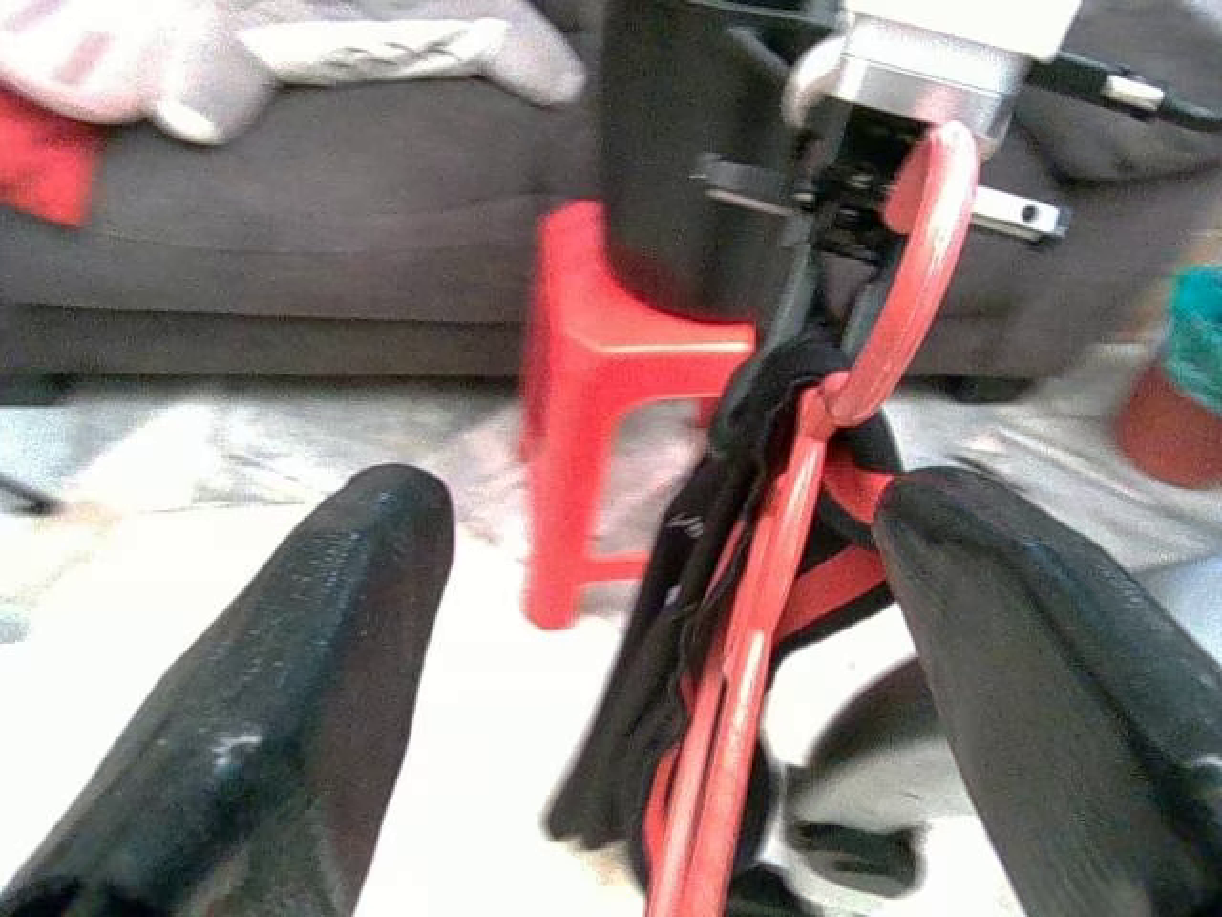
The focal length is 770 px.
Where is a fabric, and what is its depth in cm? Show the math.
Location: (48, 151)
Opposite edges: (30, 213), (52, 114)
Size in pixels = sqrt((52 - 30)^2 + (213 - 114)^2) = 101 px
Real size: about 10.9 cm
Depth = focal length * real size / size in pixels = 770 * 10.9 / 101 = 83.1 cm
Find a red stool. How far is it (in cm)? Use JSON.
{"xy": [604, 354], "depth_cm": 74.1}
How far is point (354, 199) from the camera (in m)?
0.912
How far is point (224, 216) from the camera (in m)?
0.889
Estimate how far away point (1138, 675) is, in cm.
6.0
